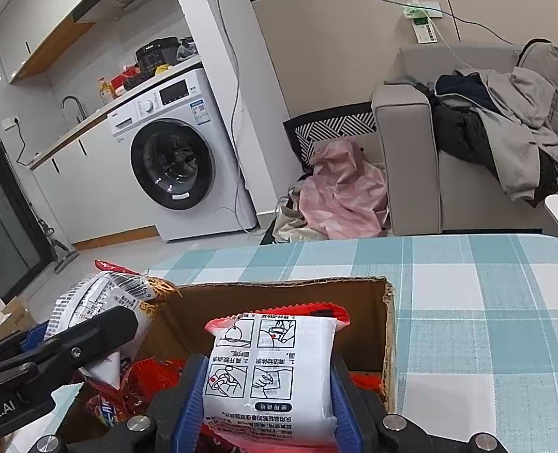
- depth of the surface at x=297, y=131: 239.8 cm.
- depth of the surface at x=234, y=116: 174.8 cm.
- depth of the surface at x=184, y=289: 26.4 cm.
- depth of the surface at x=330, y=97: 234.7 cm.
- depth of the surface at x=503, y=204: 110.1 cm.
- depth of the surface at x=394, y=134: 129.3 cm.
